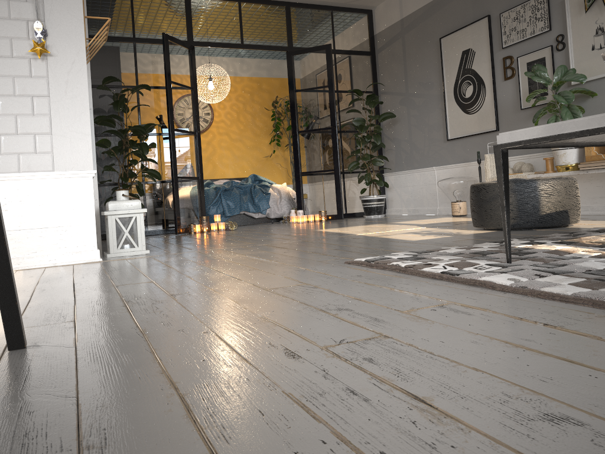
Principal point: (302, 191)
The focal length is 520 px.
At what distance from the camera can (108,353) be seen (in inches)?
46.3

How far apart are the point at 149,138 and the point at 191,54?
1.17 m

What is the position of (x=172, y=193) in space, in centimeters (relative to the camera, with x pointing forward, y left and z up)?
(638, 159, -2)

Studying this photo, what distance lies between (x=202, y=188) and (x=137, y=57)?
1.76 metres

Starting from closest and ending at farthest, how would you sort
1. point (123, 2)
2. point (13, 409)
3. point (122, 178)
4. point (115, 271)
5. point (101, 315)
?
point (13, 409), point (101, 315), point (115, 271), point (122, 178), point (123, 2)

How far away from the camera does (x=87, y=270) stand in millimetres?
2917

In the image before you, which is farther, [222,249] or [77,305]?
[222,249]

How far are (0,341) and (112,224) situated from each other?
7.79 ft

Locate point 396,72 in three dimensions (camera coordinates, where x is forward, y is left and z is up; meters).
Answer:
(7.17, -1.29, 1.63)

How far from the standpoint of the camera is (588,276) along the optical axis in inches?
62.5

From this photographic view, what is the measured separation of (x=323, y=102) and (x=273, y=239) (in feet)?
10.1

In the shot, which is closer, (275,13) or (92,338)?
(92,338)

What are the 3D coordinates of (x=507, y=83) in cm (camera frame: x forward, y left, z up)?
(539, -212, 111)

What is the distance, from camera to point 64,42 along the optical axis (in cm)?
337

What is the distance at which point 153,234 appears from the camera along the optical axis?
6.26 metres

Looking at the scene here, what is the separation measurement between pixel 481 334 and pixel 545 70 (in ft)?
13.2

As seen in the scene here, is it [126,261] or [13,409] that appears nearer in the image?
[13,409]

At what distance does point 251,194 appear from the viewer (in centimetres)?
732

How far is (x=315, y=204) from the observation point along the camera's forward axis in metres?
6.96

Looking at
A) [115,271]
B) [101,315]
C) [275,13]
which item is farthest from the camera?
[275,13]

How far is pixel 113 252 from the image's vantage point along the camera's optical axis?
3.65m

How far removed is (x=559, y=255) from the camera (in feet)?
6.89

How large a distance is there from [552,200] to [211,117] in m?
6.83
